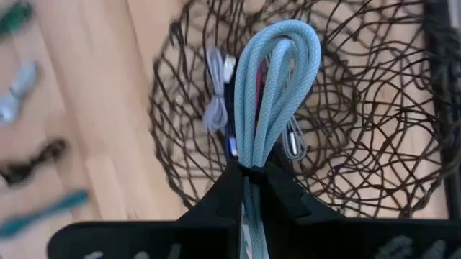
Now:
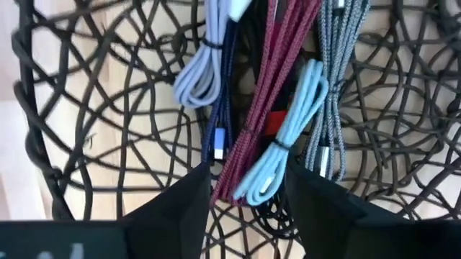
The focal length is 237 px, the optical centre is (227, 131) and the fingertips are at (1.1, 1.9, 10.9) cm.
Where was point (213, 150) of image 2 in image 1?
[231, 150]
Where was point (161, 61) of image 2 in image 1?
[194, 109]
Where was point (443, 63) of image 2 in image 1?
[340, 74]
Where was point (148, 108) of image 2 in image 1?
[191, 135]
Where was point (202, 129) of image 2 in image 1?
[221, 141]
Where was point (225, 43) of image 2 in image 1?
[225, 93]
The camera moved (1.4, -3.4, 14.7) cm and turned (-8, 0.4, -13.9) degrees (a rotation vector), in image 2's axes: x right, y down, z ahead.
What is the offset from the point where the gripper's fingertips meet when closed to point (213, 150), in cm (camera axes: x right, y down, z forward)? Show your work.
Same point in image 1: (231, 150)
Lens distortion: small
Without the rotation = (231, 150) rotated by (8, -0.4, 13.9) degrees = (229, 117)
Parallax in y = 117 - 150 = -33 px
Pixels from centre = 117 - 131 = -14 px
Depth = (focal length * move down - pixels from centre * move ahead) / parallax = (237 * (-3.4) - (-14) * 14.7) / (-33) = (-805.8 - (-205.8)) / (-33) = -600 / (-33) = 18.2 cm
Right of the camera = (x - centre x) * depth / focal length = (213 - 227) * 18.2 / 237 = -1.1 cm
Down from the camera = (y - centre y) * depth / focal length = (150 - 131) * 18.2 / 237 = 1.5 cm
From the fingertips = (right, down, depth) - fingertips = (-1.1, 1.5, 18.2) - (1.1, 1.9, 10.9) = (-2.2, -0.4, 7.3) cm
Between the fingers? no
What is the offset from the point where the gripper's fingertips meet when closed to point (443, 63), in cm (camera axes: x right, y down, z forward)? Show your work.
Same point in image 1: (340, 74)
Lens distortion: small
Without the rotation = (340, 74) rotated by (8, -0.4, 13.9) degrees = (357, 68)
Parallax in x = 357 - 443 = -86 px
Pixels from centre = 357 - 227 = 130 px
Depth = (focal length * move right - pixels from centre * move ahead) / parallax = (237 * 1.4 - 130 * 14.7) / (-86) = (331.8 - 1911) / (-86) = -1579.2 / (-86) = 18.4 cm
Right of the camera = (x - centre x) * depth / focal length = (443 - 227) * 18.4 / 237 = 16.8 cm
Down from the camera = (y - centre y) * depth / focal length = (63 - 131) * 18.4 / 237 = -5.3 cm
From the fingertips = (right, down, depth) - fingertips = (16.8, -5.3, 18.4) - (1.1, 1.9, 10.9) = (15.7, -7.2, 7.5) cm
Between the fingers? no
